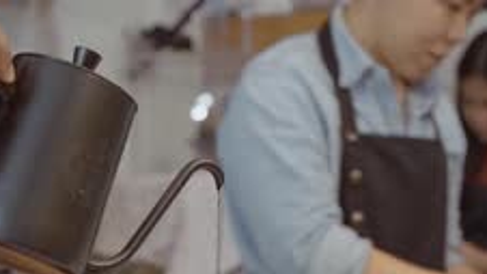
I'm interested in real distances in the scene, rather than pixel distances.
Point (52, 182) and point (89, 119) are 5 cm apart.
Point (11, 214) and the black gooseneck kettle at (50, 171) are 4 cm apart.
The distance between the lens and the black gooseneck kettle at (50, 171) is 134 cm.
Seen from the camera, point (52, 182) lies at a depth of 134 cm.
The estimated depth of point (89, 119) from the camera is 136 cm.
